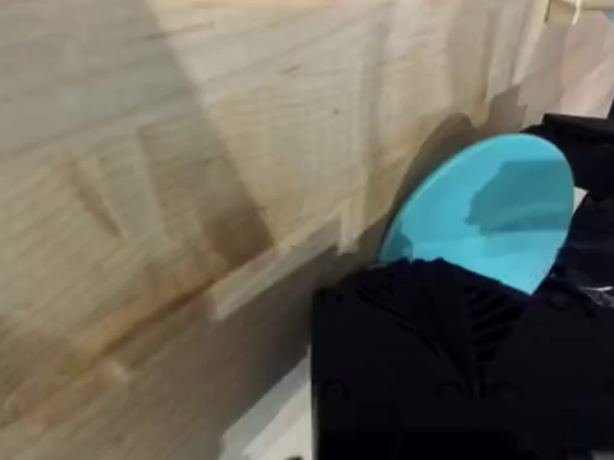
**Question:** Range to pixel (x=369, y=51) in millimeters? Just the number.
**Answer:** 142

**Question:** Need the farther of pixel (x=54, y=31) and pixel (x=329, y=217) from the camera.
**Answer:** pixel (x=329, y=217)

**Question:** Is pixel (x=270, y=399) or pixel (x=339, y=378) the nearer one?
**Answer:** pixel (x=339, y=378)

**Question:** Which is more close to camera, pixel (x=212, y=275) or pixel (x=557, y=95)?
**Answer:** pixel (x=212, y=275)

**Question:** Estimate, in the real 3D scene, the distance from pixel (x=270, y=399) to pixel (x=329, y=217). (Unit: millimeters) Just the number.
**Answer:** 69

